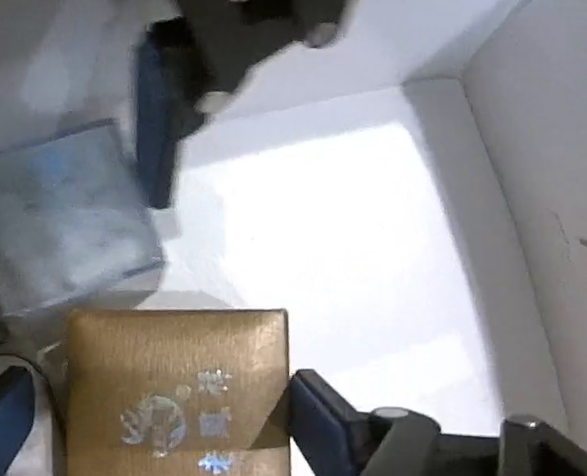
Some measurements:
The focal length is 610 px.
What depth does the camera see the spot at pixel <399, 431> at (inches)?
3.7 in.
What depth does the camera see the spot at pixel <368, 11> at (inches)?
6.2 in.
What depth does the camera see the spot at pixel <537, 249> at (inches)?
7.9 in.
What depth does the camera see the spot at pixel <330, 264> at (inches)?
7.5 in.
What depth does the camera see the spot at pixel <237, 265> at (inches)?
7.2 in.
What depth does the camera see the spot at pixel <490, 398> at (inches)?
7.6 in.
